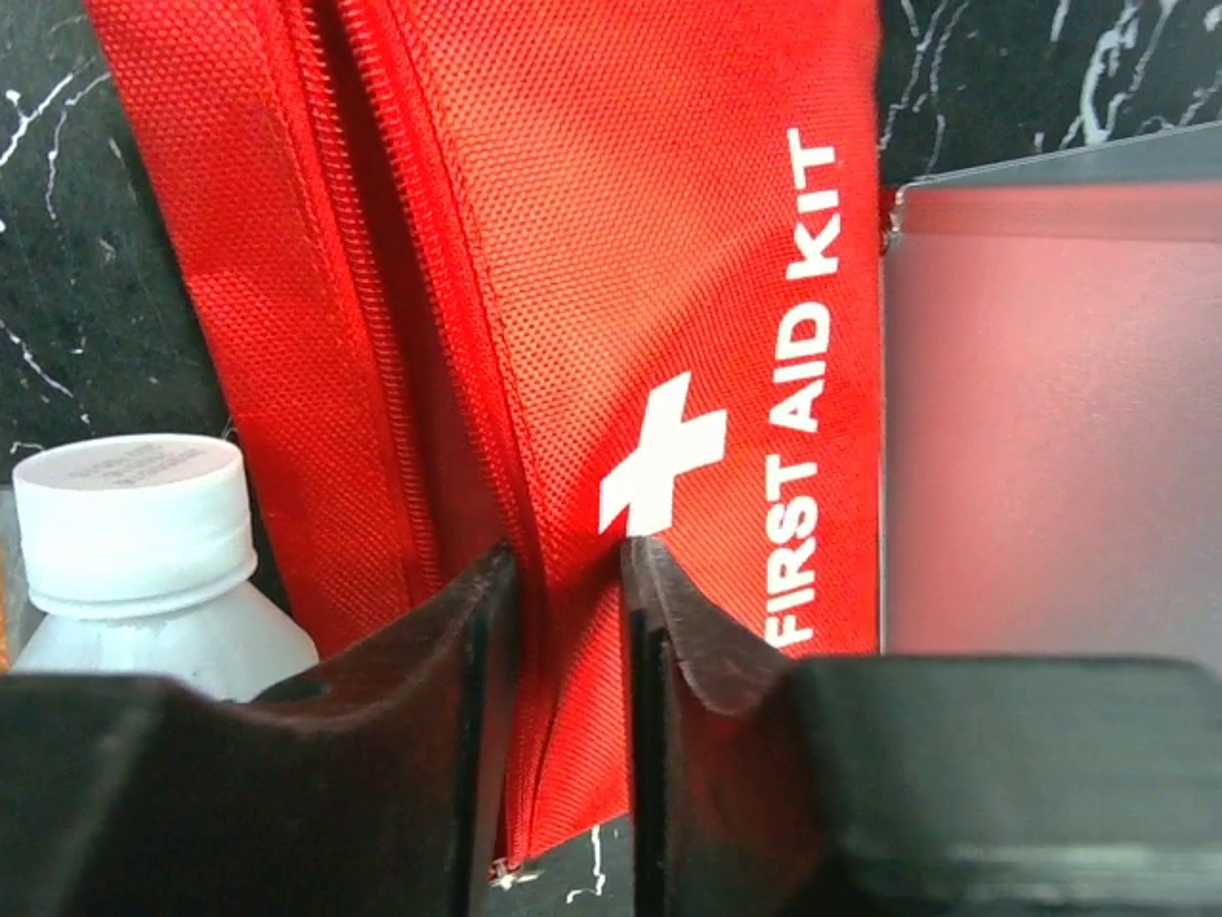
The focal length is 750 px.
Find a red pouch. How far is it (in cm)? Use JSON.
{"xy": [531, 262], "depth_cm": 11.0}
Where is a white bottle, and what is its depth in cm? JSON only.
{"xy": [138, 549], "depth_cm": 10.2}
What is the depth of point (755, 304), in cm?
13.6
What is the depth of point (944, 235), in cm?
14.9
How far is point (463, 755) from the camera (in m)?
0.08
